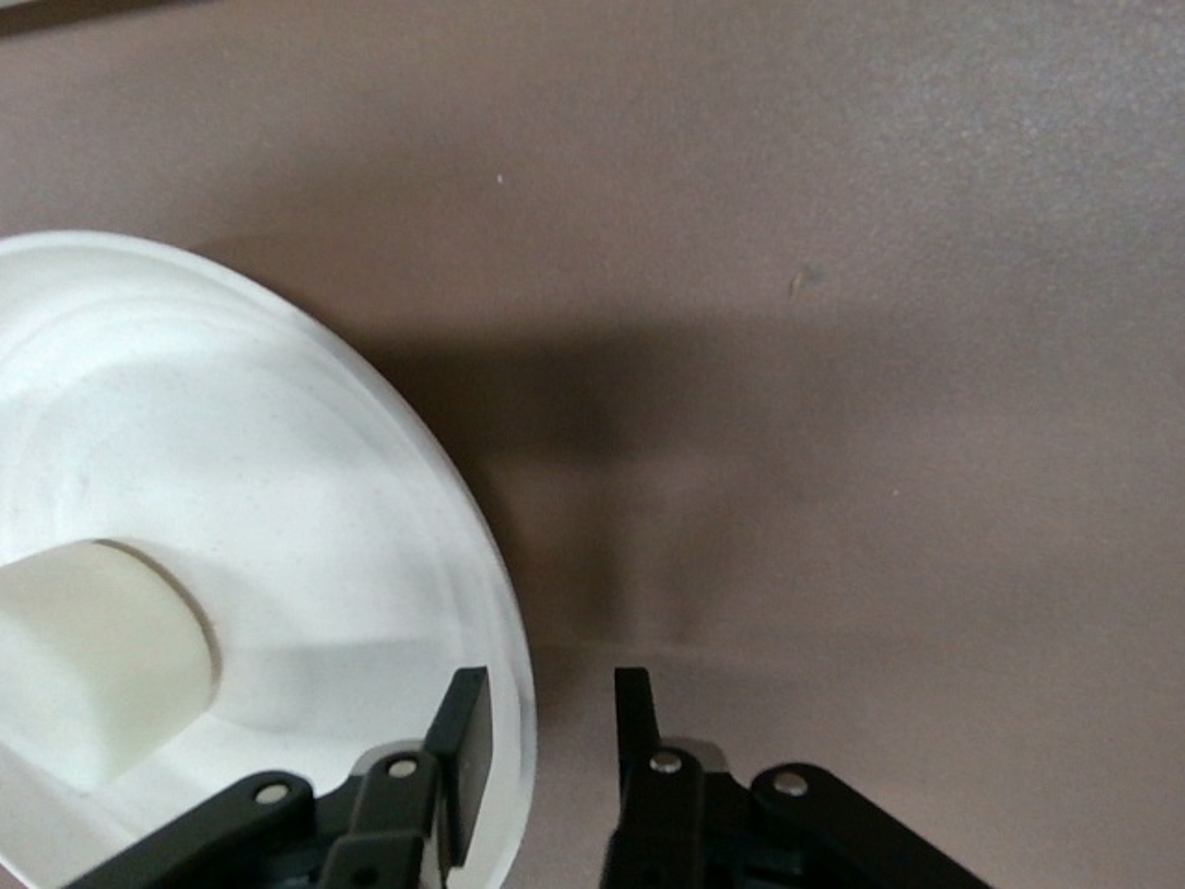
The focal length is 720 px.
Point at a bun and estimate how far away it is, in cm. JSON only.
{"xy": [95, 651], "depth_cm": 17.2}
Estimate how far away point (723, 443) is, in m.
0.14
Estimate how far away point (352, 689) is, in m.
0.18
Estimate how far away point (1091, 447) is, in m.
0.13
